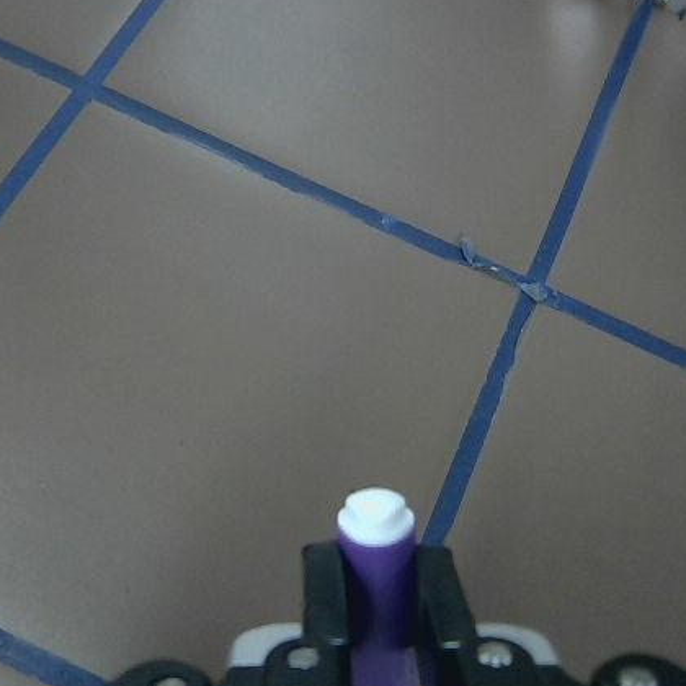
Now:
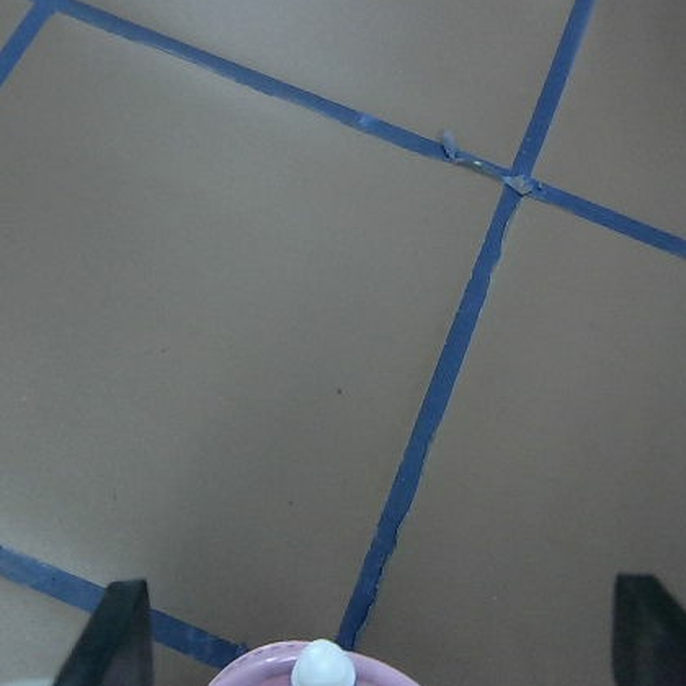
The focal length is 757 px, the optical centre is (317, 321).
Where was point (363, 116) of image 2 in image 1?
[385, 217]
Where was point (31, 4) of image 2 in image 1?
[69, 91]
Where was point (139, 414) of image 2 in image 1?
[154, 506]
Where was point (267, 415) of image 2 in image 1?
[279, 513]
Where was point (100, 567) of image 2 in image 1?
[109, 661]
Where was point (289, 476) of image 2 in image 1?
[299, 576]
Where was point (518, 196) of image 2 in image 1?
[533, 303]
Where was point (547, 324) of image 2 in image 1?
[558, 432]
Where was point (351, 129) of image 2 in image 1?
[374, 229]
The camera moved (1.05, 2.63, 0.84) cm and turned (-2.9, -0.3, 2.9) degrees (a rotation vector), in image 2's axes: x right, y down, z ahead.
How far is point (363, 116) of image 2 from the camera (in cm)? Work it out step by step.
In image 1: (385, 217)
Lens distortion: small
Corrected for the turn = (385, 217) rotated by (2.9, 0.3, -2.9) degrees = (383, 174)
Parallax in y = 174 - 116 = 58 px
Pixels from centre = 174 - 321 = -147 px
Depth = (focal length · move down - pixels from centre · move ahead) / parallax = (757 · 2.63 - (-147) · 0.84) / 58 = (1990.91 - (-123.48)) / 58 = 2114.39 / 58 = 36.5 cm
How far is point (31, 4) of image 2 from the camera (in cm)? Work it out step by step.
In image 1: (69, 91)
Lens distortion: small
Corrected for the turn = (69, 91) rotated by (2.9, 0.3, -2.9) degrees = (57, 62)
Parallax in y = 62 - 4 = 58 px
Pixels from centre = 62 - 321 = -259 px
Depth = (focal length · move down - pixels from centre · move ahead) / parallax = (757 · 2.63 - (-259) · 0.84) / 58 = (1990.91 - (-217.56)) / 58 = 2208.47 / 58 = 38.1 cm
